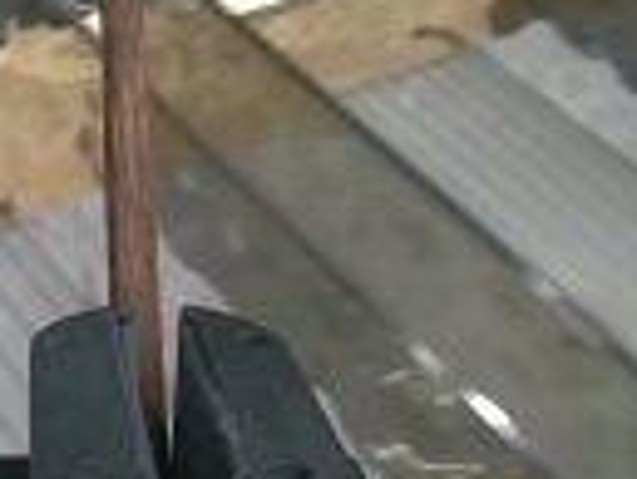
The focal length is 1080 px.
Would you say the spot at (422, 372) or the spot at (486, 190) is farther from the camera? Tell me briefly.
That would be the spot at (486, 190).
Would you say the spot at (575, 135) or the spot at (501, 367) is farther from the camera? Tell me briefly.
That would be the spot at (575, 135).
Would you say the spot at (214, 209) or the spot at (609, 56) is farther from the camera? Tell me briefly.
That would be the spot at (609, 56).
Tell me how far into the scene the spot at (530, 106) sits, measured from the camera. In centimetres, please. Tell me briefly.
Depth: 38.3 cm.
